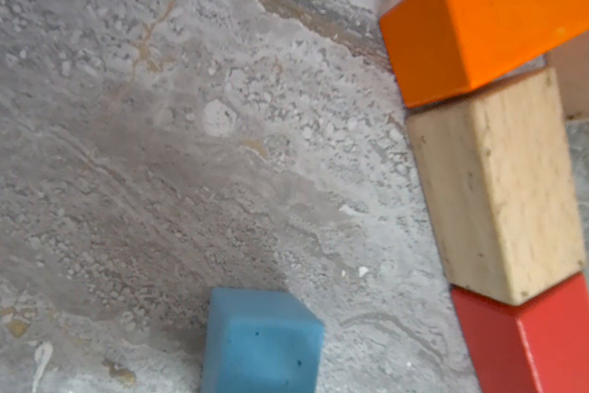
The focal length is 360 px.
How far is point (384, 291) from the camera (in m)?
0.131
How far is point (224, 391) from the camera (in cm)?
9.4
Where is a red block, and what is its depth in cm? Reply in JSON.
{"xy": [533, 344], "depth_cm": 11.3}
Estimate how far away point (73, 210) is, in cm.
10.4
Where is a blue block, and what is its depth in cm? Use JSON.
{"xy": [264, 344], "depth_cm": 9.5}
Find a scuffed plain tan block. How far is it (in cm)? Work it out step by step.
Location: (490, 141)
Edges: (478, 91), (530, 298)
Span in pixels = sqrt((530 - 478)^2 + (298 - 91)^2) = 213 px
Real span ≈ 6.1 cm
Depth = focal length * real span / span in pixels = 360 * 6.1 / 213 = 10.3 cm
